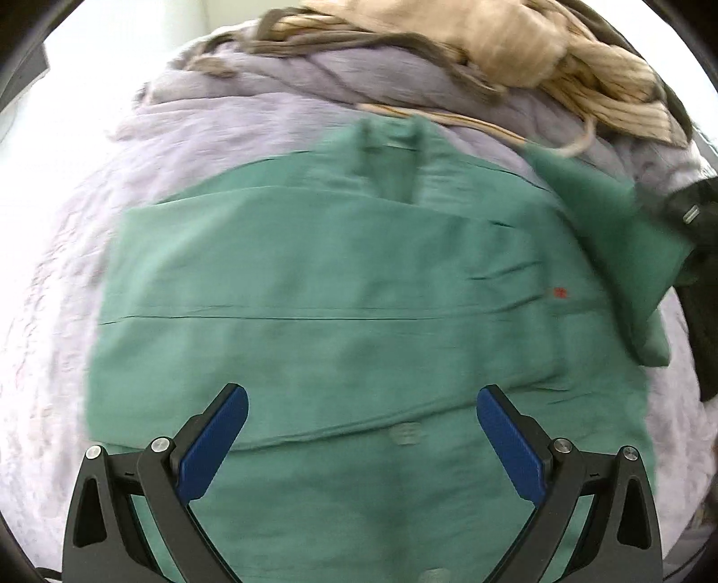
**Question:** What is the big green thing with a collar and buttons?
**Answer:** A shirt or light jacket

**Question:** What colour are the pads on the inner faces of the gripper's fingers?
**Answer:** Dark blue

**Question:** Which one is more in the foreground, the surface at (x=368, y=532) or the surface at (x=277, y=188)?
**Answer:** surface at (x=368, y=532)

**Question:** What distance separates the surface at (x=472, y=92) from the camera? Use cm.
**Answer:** 25.1

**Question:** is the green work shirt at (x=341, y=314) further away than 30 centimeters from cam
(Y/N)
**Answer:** N

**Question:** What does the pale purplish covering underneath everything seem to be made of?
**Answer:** It seems to be made of a soft, fuzzy fabric, like a plush blanket.

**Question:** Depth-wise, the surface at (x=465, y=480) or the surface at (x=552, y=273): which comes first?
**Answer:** surface at (x=465, y=480)

